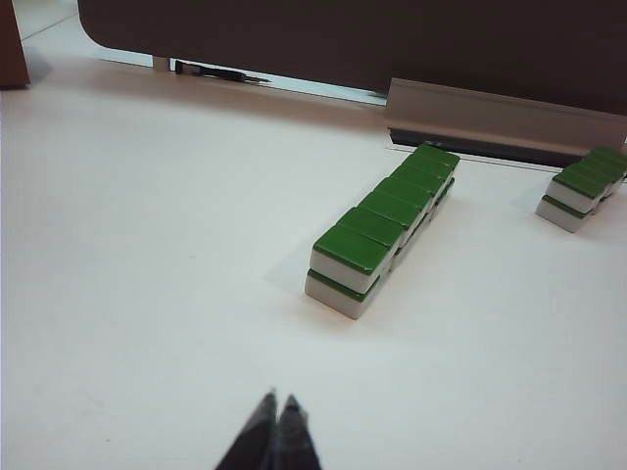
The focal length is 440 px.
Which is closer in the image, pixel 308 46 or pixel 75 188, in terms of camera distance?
pixel 75 188

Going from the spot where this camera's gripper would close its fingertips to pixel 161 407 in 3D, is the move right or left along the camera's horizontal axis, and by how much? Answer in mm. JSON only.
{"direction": "left", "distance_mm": 74}

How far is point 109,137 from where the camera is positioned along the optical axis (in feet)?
1.483

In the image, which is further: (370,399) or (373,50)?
(373,50)

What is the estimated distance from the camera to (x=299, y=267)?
0.340 meters

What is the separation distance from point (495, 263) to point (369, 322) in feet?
0.487

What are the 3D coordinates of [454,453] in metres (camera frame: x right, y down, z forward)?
(0.070, 0.116, 0.238)

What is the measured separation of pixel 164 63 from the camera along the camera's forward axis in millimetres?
629

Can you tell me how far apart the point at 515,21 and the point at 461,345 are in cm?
47.7

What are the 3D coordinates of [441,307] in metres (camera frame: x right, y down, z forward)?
(0.089, 0.053, 0.331)

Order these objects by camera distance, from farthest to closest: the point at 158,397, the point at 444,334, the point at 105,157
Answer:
the point at 105,157
the point at 444,334
the point at 158,397

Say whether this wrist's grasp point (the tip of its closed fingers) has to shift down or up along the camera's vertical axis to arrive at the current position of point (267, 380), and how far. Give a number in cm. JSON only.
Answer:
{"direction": "down", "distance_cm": 4.5}

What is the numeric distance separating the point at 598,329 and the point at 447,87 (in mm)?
394

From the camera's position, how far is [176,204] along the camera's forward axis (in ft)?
1.243

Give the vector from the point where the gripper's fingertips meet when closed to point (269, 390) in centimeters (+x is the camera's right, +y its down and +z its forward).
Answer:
(-2.0, 4.9, 15.5)

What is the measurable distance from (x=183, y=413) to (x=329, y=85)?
589mm

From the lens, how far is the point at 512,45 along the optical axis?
603 millimetres

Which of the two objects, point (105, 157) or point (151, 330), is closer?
point (151, 330)

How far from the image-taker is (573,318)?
0.347 metres

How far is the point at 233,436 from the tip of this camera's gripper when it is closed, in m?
0.149

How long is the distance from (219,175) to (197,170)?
2.3 cm

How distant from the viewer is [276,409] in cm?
24.1

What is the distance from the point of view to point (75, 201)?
0.359m

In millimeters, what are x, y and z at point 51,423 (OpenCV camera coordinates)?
(-131, 91, 215)

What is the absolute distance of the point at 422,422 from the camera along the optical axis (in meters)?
0.250

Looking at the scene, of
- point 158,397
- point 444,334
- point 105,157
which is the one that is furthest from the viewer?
point 105,157

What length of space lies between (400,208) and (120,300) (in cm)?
21.0
